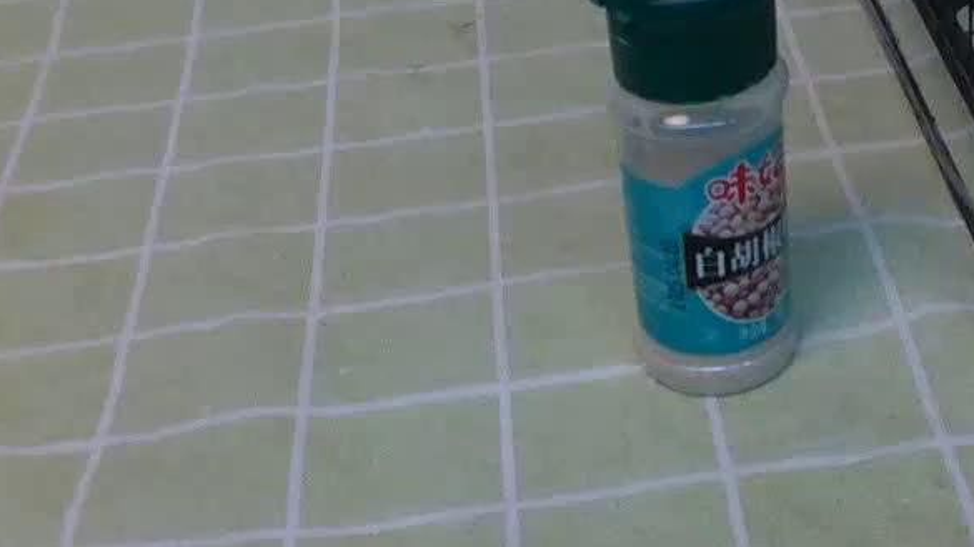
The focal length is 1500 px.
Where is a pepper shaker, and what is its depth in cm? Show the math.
Location: (708, 165)
Endpoints: (620, 159), (785, 151)
Span in the image = sqrt((785 - 620)^2 + (159 - 151)^2) = 165 px
Physical span ≈ 3.4 cm
Depth = focal length * physical span / span in the image = 1500 * 3.4 / 165 = 30.9 cm
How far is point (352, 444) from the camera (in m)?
0.346
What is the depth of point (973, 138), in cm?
40.8
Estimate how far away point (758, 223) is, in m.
0.319
